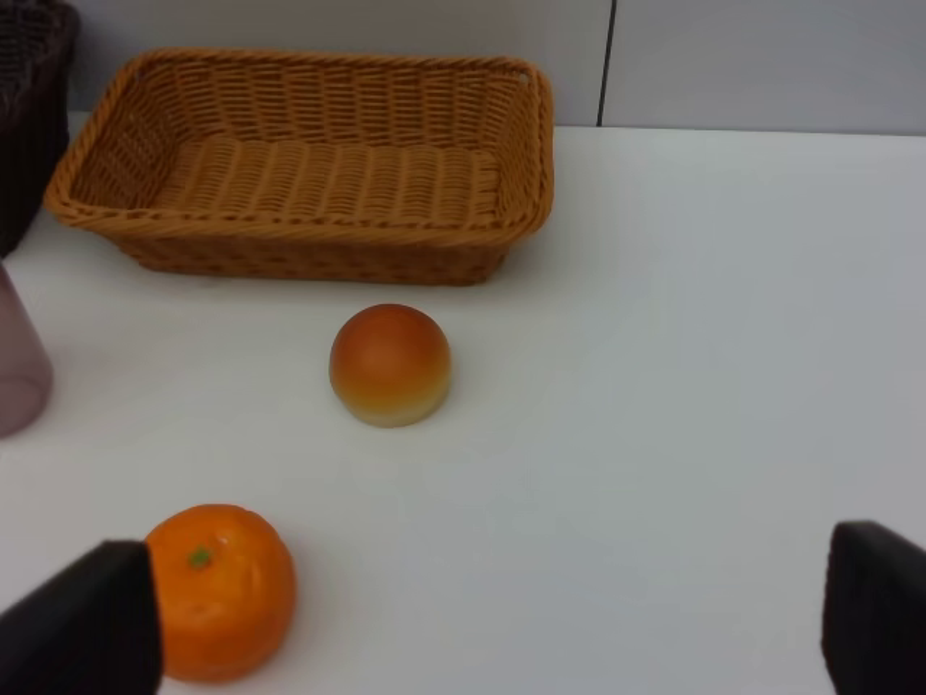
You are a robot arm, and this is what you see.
What's the overall length of the tan basket near x=220, y=162?
A) 44.8 centimeters
B) 27.8 centimeters

B

What's the depth to the orange near x=223, y=563?
A) 11.0 centimeters
B) 34.3 centimeters
C) 19.4 centimeters
D) 6.2 centimeters

B

Distance of the tan basket near x=220, y=162 from the lens?
A) 59.7 centimeters
B) 29.7 centimeters
C) 14.8 centimeters
D) 119.8 centimeters

A

